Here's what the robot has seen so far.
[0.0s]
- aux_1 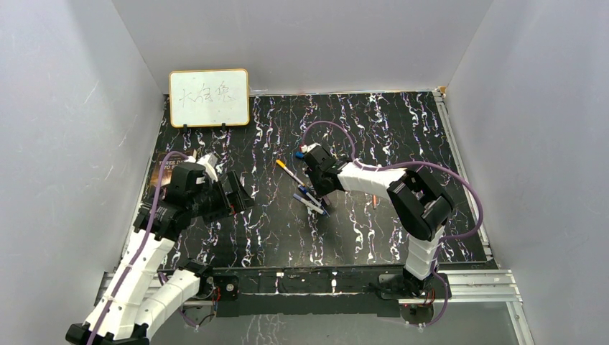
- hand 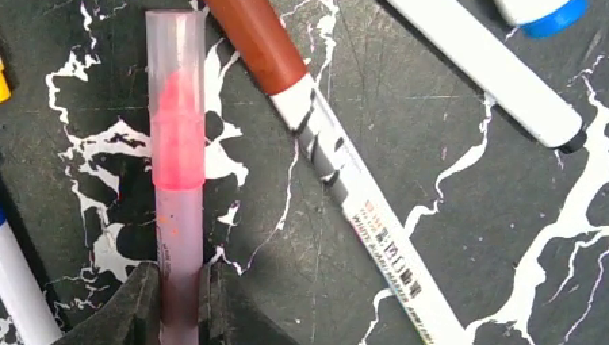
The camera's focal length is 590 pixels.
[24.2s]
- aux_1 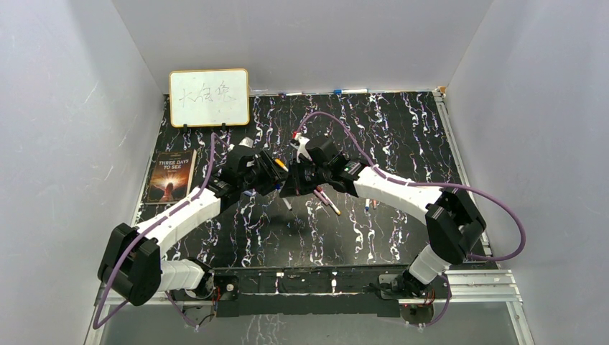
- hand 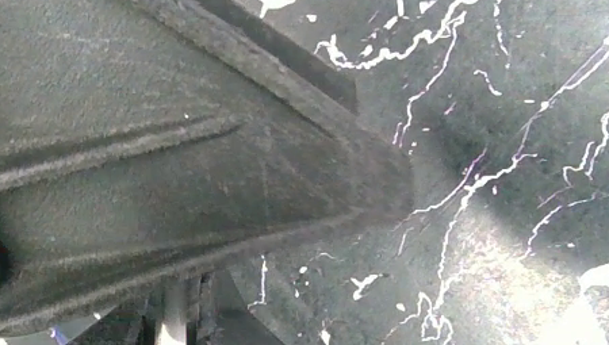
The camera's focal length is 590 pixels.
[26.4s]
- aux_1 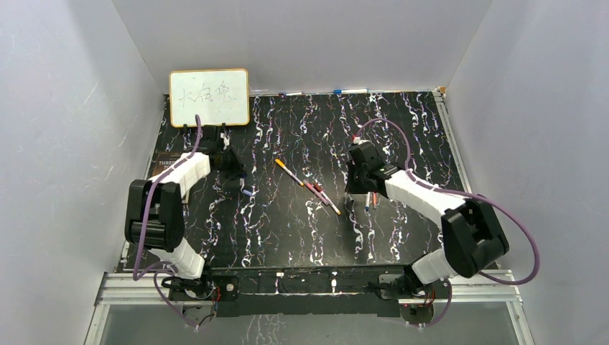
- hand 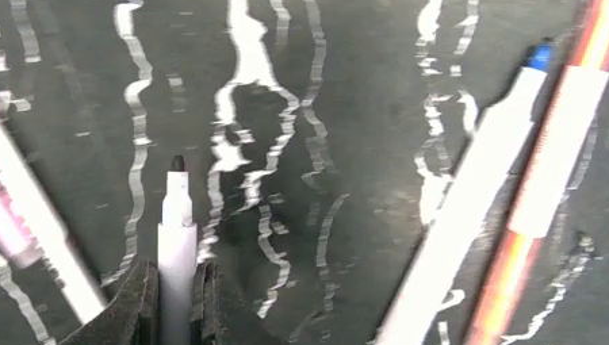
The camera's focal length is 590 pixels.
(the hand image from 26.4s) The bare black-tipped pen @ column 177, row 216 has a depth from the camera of 5.2 inches.
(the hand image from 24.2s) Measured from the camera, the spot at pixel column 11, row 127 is 3.5 inches away.
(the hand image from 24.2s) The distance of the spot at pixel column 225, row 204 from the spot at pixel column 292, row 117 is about 0.8 inches.
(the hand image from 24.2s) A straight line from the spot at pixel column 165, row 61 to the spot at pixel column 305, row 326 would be 8.7 inches long.
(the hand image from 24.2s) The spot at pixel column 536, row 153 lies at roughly 9.3 inches from the camera.
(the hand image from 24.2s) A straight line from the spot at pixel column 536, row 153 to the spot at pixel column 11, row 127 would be 7.8 inches long.
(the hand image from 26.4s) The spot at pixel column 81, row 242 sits 7.8 inches from the camera.
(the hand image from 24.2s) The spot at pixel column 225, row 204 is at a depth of 4.1 inches.
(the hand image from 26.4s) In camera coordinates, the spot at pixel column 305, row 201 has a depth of 7.5 inches.
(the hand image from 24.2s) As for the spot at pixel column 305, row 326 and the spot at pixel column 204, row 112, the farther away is the spot at pixel column 305, row 326.
